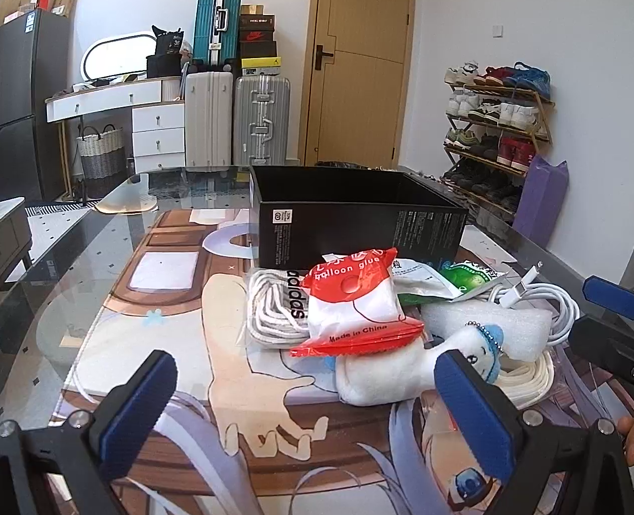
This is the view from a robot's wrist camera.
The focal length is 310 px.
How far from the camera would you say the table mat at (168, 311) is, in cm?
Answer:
Approximately 20 cm.
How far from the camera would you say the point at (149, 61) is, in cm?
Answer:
Approximately 141 cm.
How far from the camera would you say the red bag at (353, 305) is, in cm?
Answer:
Approximately 15 cm.
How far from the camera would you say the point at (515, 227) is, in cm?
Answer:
Approximately 132 cm.
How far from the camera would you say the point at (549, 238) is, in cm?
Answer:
Approximately 133 cm.
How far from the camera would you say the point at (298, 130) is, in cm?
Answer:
Approximately 236 cm.
